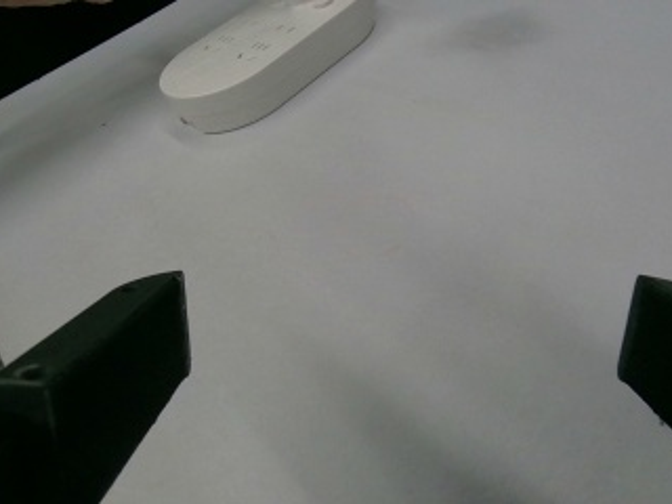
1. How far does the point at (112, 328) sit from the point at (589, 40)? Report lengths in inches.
11.2 in.
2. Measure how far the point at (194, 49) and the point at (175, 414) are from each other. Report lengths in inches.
10.7 in.
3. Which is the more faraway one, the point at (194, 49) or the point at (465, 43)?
The point at (194, 49).
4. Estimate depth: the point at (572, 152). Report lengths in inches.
8.1 in.
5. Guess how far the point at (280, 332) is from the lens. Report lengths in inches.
7.8 in.
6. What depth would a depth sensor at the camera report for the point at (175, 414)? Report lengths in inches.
7.4 in.
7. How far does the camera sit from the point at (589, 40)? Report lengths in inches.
9.9 in.
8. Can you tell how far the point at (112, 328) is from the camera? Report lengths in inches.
2.9 in.
